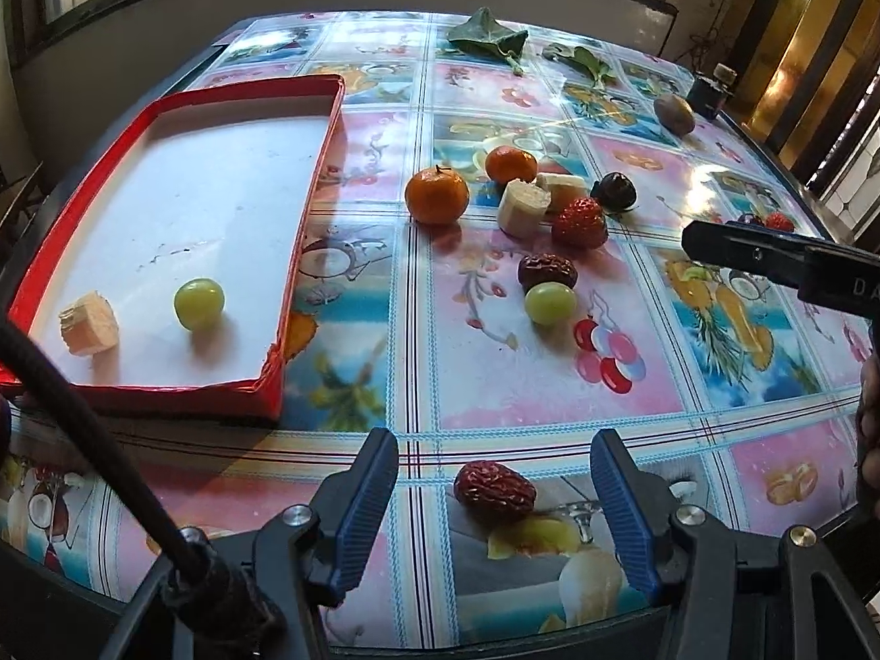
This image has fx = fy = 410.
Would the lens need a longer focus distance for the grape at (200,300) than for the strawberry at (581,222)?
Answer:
no
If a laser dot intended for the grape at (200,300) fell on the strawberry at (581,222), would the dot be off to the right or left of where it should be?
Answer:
right
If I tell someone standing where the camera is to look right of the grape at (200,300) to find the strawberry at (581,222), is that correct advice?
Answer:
yes
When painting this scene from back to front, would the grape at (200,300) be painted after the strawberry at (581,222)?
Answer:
yes
